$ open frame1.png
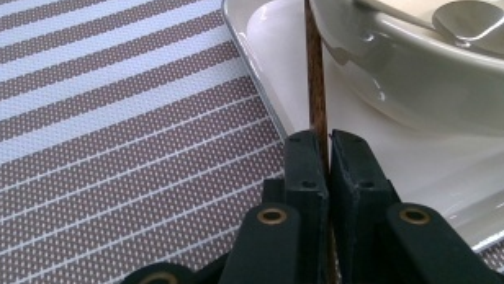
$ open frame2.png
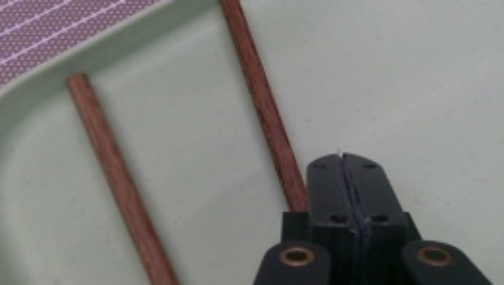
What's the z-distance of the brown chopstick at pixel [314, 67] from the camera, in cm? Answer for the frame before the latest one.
Looks like 13 centimeters.
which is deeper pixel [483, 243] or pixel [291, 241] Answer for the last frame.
The farther one is pixel [483, 243].
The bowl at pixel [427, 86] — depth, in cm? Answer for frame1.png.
9 centimeters from the camera.
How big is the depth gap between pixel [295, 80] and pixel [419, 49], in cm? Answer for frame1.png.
Just about 8 centimeters.
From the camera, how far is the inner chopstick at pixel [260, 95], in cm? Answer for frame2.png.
14 centimeters from the camera.
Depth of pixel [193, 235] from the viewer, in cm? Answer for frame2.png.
I'd estimate 12 centimeters.
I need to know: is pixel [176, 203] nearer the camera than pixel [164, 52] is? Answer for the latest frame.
yes
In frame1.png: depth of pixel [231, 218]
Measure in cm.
I'd estimate 13 centimeters.
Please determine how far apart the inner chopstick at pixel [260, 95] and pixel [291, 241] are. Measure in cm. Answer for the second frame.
I'd say 7 centimeters.
